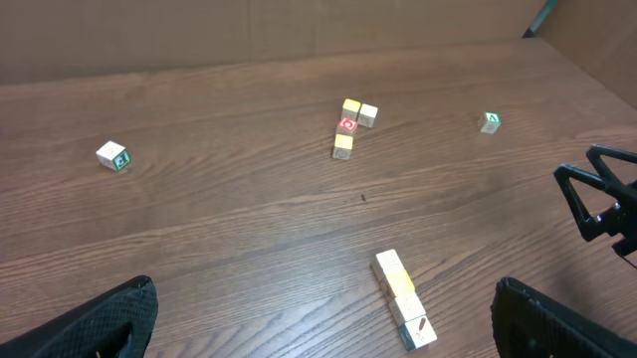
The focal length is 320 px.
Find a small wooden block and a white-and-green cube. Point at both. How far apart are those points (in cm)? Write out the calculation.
Small wooden block: pixel (416, 332), depth ≈ 38.7 cm
White-and-green cube: pixel (113, 155), depth ≈ 47.9 cm
Offset across the image ≈ 47.7 cm
Depth offset = 47.9 - 38.7 = 9.2 cm
Total distance = √(offset across the image² + depth offset²) = √(47.7² + 9.2²) = 48.6 cm
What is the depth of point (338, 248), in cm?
47.0
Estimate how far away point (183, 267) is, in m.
0.425
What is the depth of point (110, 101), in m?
0.586
